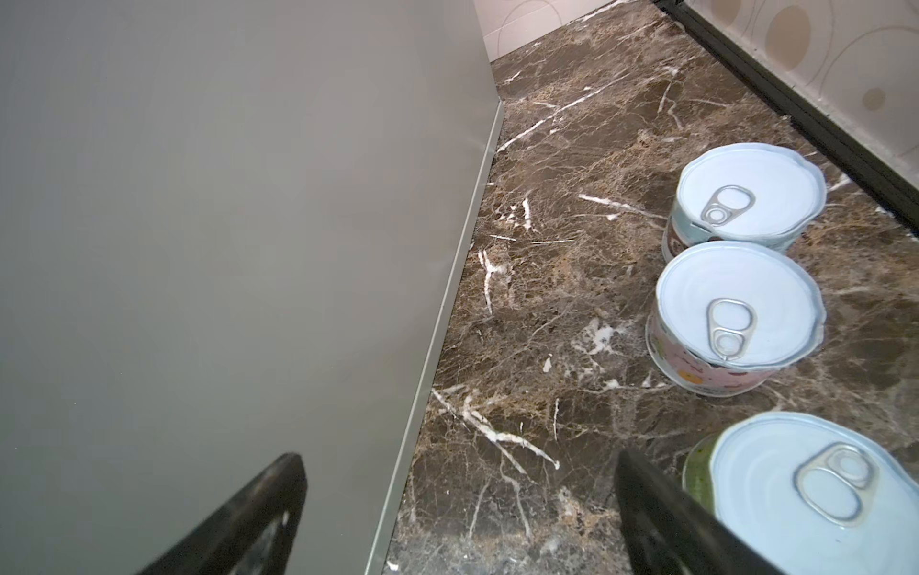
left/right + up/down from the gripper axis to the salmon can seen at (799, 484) Right 15.1 cm / down 4.9 cm
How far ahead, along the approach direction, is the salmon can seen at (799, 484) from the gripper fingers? 2.6 cm
